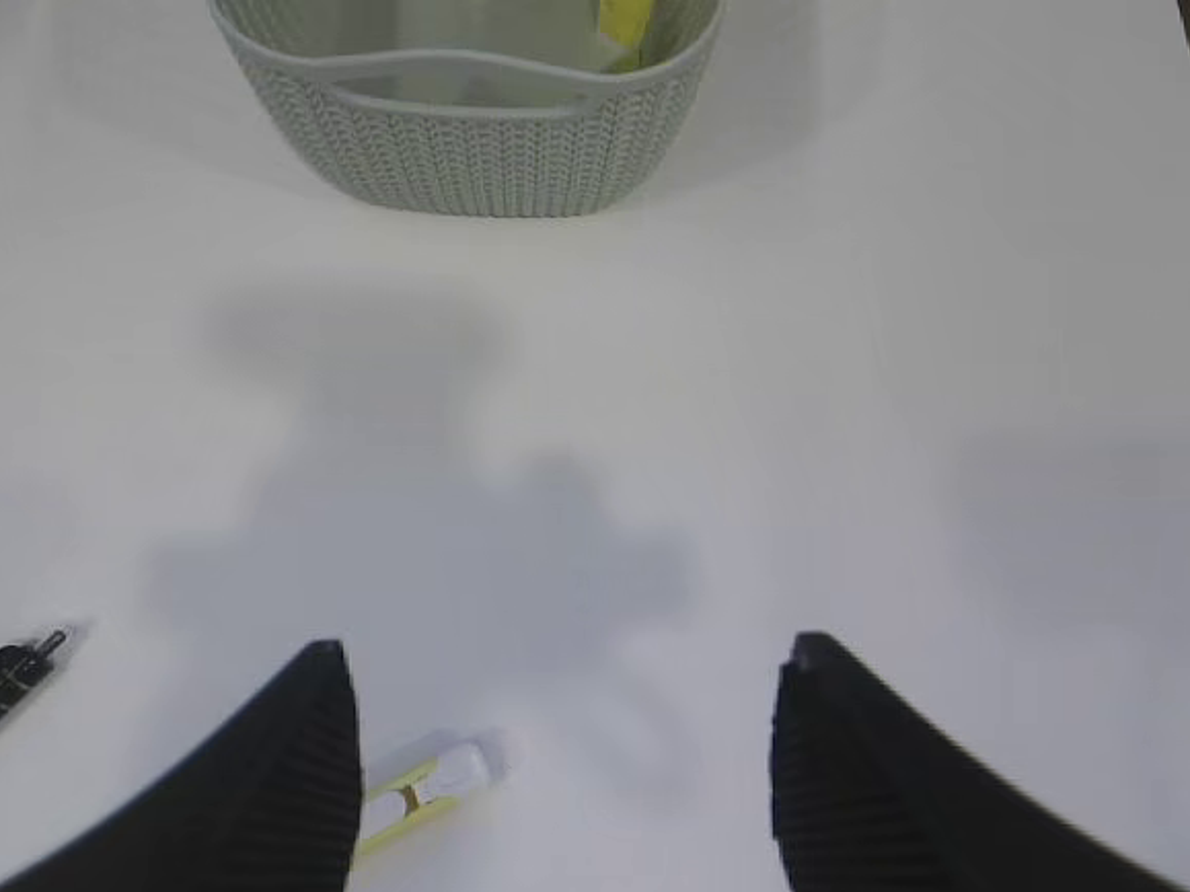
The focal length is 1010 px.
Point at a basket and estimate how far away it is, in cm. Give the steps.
Pixel: (537, 138)
Edge pixels: (266, 108), (689, 108)
Apparent size = 689 − 266 = 423 px
True size ≈ 12.9 cm
Depth = focal length × true size / apparent size = 1010 × 12.9 / 423 = 30.8 cm
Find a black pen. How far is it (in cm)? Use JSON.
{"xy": [17, 669], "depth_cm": 29.8}
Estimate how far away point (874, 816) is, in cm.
8.8
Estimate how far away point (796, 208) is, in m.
0.363
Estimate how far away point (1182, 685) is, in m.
0.313
